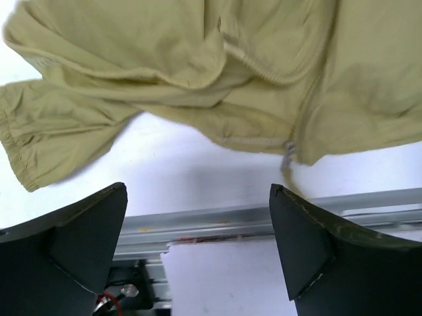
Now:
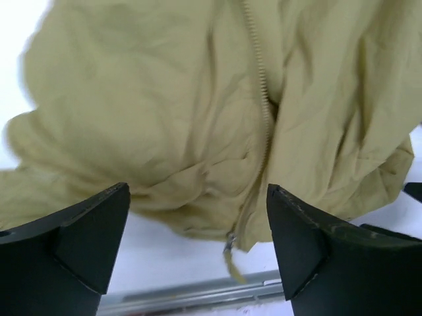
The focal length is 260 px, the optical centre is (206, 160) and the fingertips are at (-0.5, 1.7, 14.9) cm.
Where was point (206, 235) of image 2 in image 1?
[255, 146]
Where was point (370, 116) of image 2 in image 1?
out of view
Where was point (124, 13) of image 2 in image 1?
out of view
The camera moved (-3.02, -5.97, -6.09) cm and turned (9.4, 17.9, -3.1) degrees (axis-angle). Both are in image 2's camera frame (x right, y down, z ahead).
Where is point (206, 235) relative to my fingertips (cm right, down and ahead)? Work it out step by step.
Match in image 1: (255, 146)
Lens distortion: small
Corrected for the turn = (255, 146) rotated by (-9.4, -17.9, 3.1) degrees = (172, 189)
Disparity in y = 189 − 235 = -46 px
Pixels from centre = 189 − 160 = 29 px
Depth = (focal length × move down − pixels from centre × move ahead) ÷ disparity = (260 × (-5.97) − 29 × (-6.09)) ÷ (-46) = (-1552.2 − (-176.61)) ÷ (-46) = -1375.59 ÷ (-46) = 29.9 cm
Right of the camera = (x − centre x) × depth ÷ focal length = (206 − 206) × 29.9 ÷ 260 = 0.0 cm
Down from the camera = (y − centre y) × depth ÷ focal length = (235 − 160) × 29.9 ÷ 260 = 8.6 cm
Offset = (right, down, depth) − fingertips = (0.0, 8.6, 29.9) − (-0.5, 1.7, 14.9) = (0.5, 6.9, 15.0) cm
Would closing now pinch that exact spot? no
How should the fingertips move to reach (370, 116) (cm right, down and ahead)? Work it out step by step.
Match in image 1: out of view, so can't triangulate
Depth ≈ 25.7 cm
Right of the camera ≈ 16.5 cm
Down from the camera ≈ -4.5 cm
Offset = (right, down, depth) − fingertips = (16.5, -4.5, 25.7) − (-0.5, 1.7, 14.9) = (17.0, -6.2, 10.8) cm
Would closing now pinch that exact spot? no
